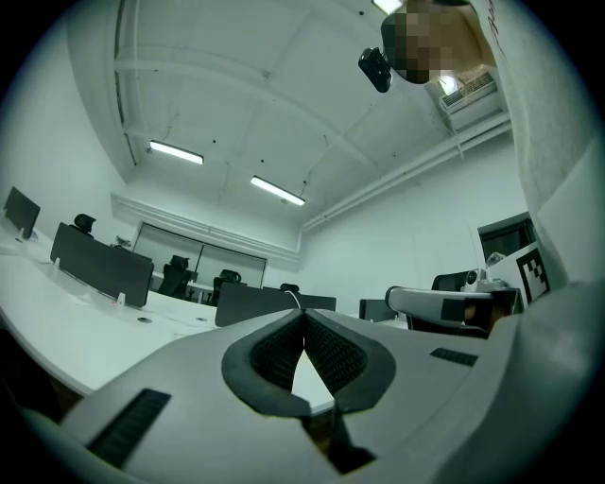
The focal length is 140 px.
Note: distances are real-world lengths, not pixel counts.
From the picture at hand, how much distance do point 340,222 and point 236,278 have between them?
2499 millimetres

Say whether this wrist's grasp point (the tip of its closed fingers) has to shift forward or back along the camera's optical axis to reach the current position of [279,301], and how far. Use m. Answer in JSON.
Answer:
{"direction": "forward", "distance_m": 0.690}

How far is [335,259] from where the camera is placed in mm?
3072

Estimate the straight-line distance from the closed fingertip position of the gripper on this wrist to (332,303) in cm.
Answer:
99.5

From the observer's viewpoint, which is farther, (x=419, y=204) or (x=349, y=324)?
(x=419, y=204)

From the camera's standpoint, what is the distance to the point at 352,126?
71.87 inches

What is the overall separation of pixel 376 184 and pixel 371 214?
1.898 ft

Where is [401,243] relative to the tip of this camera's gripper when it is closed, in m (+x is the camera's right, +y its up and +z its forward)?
(1.547, 0.014, 1.886)

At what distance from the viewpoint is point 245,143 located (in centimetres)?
236.2

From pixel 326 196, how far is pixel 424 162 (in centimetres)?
224.3

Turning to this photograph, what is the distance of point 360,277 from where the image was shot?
7.983ft

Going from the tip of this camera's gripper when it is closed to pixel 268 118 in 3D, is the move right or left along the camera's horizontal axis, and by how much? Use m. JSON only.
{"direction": "left", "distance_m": 0.574}

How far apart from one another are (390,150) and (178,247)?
204.19 inches

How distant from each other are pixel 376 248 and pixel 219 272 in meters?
3.79

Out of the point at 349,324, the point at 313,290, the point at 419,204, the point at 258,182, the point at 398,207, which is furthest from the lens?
the point at 313,290

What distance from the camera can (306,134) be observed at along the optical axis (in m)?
2.15

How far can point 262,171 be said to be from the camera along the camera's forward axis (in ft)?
9.86

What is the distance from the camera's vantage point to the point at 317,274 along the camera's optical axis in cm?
340.4

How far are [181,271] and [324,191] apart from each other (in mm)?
3194

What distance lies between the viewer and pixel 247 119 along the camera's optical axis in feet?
6.28

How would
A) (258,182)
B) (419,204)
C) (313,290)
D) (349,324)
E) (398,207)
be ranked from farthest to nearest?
(313,290) → (258,182) → (398,207) → (419,204) → (349,324)

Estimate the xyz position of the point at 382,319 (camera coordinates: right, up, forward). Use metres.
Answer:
(0.842, -0.840, 1.284)

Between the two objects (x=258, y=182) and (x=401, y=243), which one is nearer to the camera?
(x=401, y=243)

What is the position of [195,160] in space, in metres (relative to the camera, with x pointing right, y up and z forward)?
(-1.939, 1.457, 2.006)

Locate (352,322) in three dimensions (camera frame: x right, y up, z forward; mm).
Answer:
(31, -52, 81)

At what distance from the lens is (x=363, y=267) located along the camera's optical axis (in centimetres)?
244.2

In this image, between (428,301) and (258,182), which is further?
(258,182)
